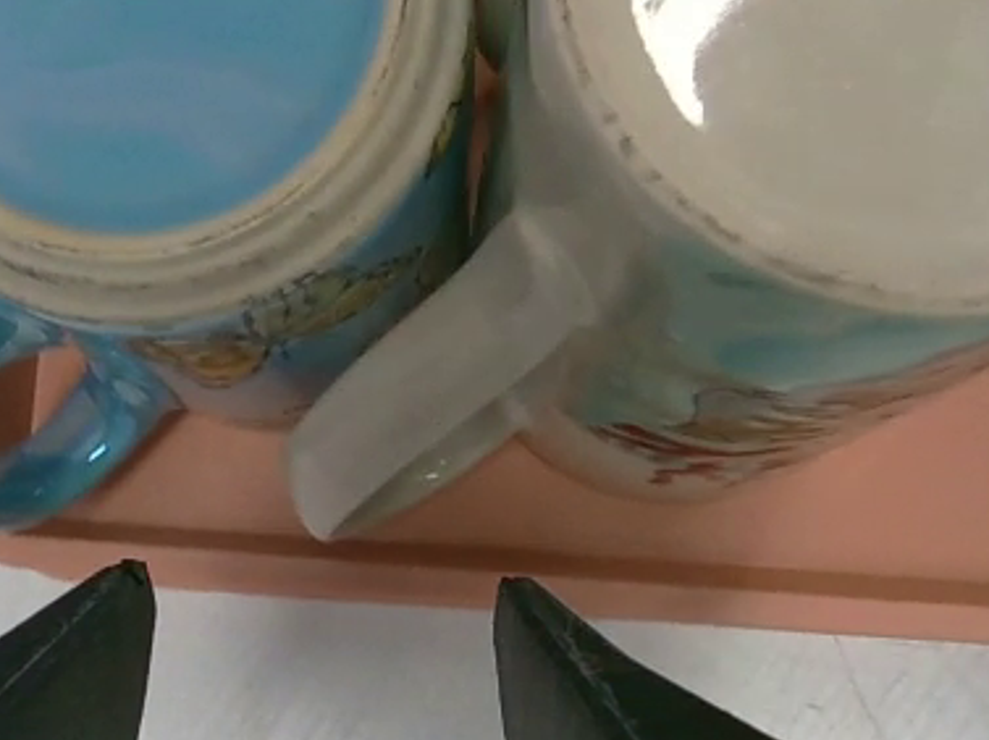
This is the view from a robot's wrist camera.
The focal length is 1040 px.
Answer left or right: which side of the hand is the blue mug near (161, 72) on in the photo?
left
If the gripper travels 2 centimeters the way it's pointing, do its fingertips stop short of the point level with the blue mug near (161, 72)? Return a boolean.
true
